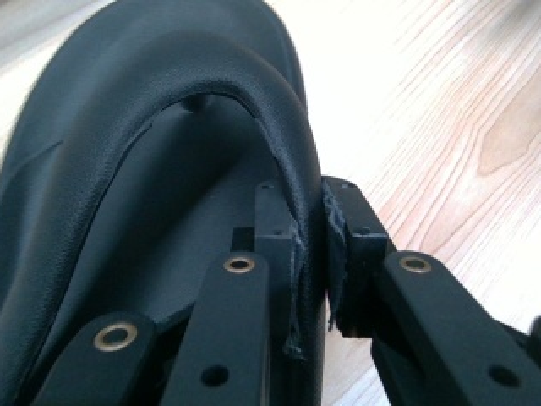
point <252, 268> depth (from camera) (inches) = 3
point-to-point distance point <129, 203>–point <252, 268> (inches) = 3
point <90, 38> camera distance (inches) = 6
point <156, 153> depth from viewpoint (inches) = 6
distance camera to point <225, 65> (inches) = 3
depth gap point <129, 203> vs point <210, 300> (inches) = 3
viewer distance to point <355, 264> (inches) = 3
